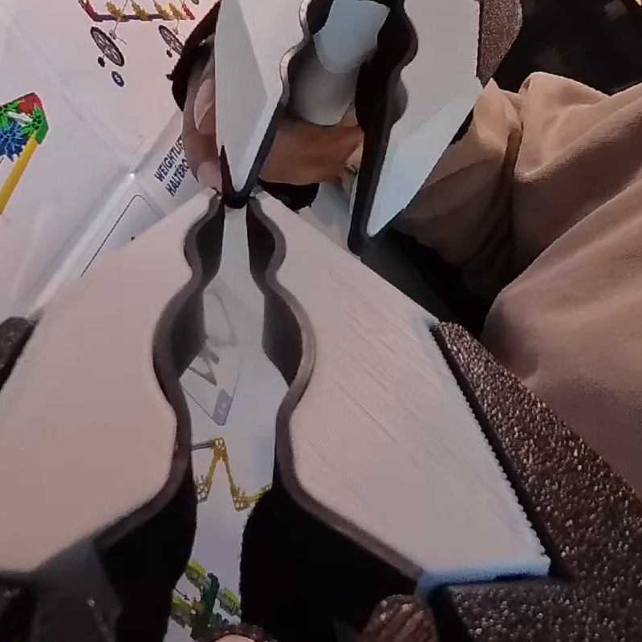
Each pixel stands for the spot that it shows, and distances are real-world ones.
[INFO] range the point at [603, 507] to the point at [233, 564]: 147mm
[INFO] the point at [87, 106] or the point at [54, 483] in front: the point at [54, 483]
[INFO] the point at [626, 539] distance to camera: 74mm
